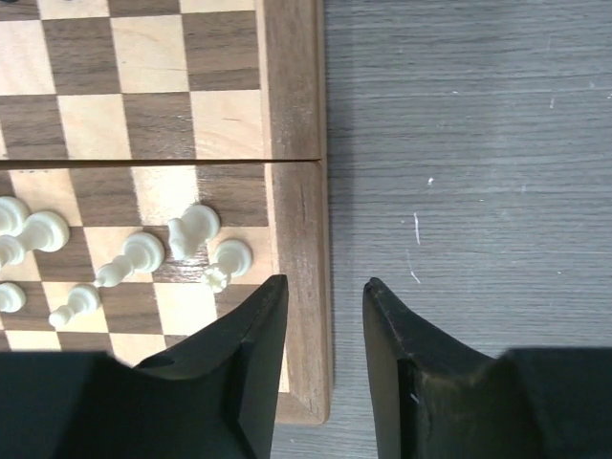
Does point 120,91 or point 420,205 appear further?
point 420,205

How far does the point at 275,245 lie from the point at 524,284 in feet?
0.42

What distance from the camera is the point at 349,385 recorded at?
0.785ft

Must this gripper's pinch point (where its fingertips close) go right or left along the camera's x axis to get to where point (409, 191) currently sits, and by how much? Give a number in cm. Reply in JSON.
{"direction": "right", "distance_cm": 4.5}

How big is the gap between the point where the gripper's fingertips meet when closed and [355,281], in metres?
0.07

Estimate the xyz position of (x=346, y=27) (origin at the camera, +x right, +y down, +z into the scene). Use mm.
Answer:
(18, -90, 183)

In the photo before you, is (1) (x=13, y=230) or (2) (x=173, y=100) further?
(1) (x=13, y=230)

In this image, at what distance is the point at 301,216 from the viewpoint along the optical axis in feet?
0.61

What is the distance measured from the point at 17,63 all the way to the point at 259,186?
117 mm

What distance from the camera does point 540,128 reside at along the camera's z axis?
18.3 centimetres

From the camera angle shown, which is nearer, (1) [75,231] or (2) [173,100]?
(2) [173,100]

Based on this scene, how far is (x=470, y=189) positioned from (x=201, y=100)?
13.0cm

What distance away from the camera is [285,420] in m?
0.22

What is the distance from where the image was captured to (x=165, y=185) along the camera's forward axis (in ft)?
0.63

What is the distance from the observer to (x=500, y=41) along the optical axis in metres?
0.17

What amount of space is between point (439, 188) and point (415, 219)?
0.02 meters

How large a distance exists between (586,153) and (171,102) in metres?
0.19

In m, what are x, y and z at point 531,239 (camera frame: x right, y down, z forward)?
(0.112, 0.005, 0.198)

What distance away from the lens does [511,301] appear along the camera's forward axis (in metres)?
0.21

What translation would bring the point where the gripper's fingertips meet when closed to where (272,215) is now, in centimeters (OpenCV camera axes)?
(-2.1, -2.6, 3.9)

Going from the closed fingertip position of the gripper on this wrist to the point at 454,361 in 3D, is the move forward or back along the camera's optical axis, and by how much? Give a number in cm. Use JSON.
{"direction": "back", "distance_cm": 7.9}

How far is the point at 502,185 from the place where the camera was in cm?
19.3

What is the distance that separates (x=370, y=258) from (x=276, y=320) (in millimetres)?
106

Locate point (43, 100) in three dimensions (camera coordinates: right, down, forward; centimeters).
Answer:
(-11.5, -5.7, 18.8)

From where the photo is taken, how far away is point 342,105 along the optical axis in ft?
0.64
